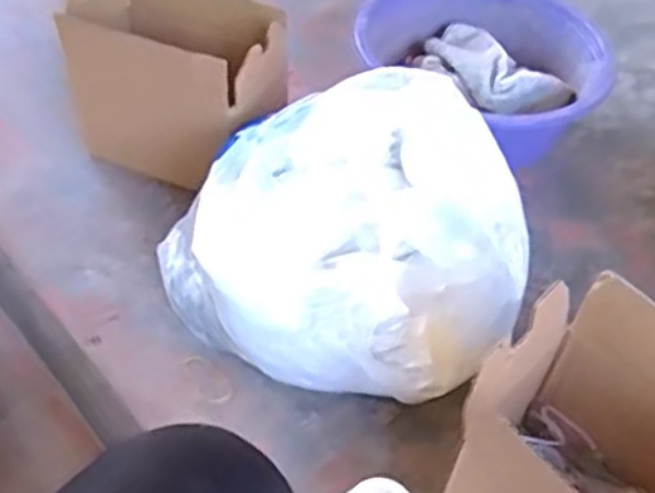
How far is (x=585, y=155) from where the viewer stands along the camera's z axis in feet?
3.189

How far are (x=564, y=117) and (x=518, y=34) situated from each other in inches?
8.07

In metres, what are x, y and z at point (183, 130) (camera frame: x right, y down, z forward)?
(-0.146, -0.118, 0.856)

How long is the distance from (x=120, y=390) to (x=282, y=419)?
0.153 meters

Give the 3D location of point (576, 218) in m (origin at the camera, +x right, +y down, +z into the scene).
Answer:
(0.269, -0.030, 0.913)

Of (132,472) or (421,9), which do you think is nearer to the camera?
(132,472)

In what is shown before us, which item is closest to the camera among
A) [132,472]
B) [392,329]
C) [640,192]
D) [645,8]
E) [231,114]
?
[132,472]

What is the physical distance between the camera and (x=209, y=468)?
0.421m

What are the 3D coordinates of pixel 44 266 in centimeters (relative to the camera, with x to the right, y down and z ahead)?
(-28.8, 2.0, 86.3)

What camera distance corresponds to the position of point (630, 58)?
1123 millimetres

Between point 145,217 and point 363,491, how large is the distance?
38.6cm

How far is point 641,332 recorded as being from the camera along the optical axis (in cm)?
57.7

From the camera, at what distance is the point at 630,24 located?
118.8cm

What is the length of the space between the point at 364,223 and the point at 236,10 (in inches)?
10.59

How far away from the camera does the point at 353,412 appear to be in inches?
29.22

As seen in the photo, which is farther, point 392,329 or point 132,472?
point 392,329

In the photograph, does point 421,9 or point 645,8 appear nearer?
point 421,9

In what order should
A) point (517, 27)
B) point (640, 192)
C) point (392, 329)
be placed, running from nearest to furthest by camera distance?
point (392, 329) < point (640, 192) < point (517, 27)

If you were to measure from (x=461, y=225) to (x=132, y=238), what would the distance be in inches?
13.53

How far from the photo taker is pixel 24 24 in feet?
3.687

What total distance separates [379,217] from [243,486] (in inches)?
14.79

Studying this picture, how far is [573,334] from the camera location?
24.43 inches

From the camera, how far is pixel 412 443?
745mm
